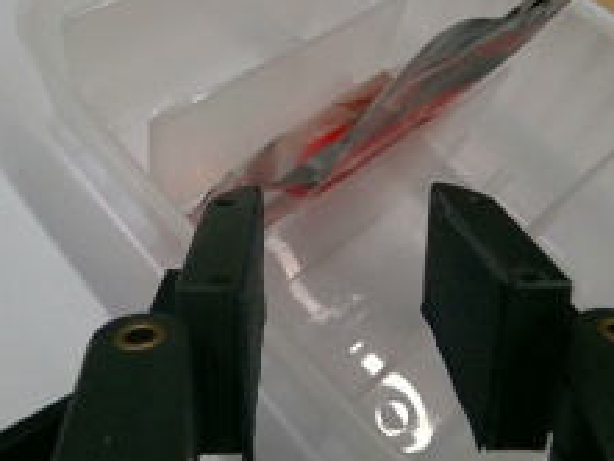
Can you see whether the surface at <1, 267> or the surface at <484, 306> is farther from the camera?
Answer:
The surface at <1, 267>
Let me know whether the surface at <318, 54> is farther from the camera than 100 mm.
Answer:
Yes
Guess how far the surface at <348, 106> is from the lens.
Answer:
187 mm
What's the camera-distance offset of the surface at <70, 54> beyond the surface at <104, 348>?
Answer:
148 mm
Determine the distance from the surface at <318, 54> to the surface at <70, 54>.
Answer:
91 mm
